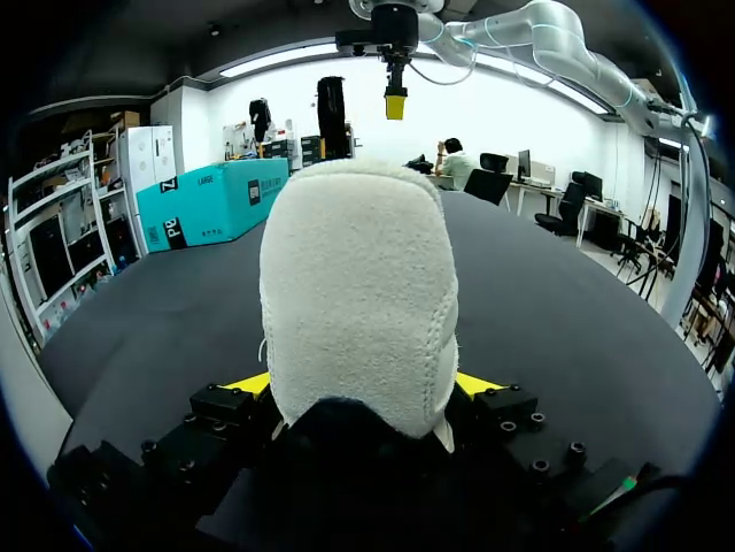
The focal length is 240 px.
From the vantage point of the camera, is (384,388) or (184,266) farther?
(184,266)

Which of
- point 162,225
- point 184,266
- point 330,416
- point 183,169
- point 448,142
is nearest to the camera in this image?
point 330,416

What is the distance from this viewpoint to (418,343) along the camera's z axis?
6.2 centimetres

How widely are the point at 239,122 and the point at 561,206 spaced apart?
4.43 metres

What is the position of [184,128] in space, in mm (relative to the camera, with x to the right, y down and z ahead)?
(-2479, -2108, 2110)

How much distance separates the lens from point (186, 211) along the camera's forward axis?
0.37 m

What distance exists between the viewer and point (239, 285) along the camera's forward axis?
0.26 meters

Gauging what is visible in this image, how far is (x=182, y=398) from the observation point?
0.12 meters

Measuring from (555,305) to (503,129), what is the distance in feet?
12.04

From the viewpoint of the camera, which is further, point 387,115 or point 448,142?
point 448,142

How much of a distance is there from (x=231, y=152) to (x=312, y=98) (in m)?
1.42

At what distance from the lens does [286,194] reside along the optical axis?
65mm

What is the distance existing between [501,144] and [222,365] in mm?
3807

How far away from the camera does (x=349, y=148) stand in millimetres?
2443

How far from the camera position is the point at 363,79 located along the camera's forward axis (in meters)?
2.36

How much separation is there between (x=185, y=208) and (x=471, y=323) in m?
0.52

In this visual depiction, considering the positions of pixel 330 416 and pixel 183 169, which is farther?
pixel 183 169

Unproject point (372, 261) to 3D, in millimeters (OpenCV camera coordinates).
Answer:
(2, -5, 62)

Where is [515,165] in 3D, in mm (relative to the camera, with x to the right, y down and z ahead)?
(2153, -1678, 2699)

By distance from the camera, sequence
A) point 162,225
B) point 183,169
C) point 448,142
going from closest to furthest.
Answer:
1. point 162,225
2. point 448,142
3. point 183,169

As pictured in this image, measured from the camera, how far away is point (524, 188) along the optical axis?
245.9 cm

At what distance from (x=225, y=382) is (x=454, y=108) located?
3578 millimetres

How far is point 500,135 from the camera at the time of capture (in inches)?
101.70
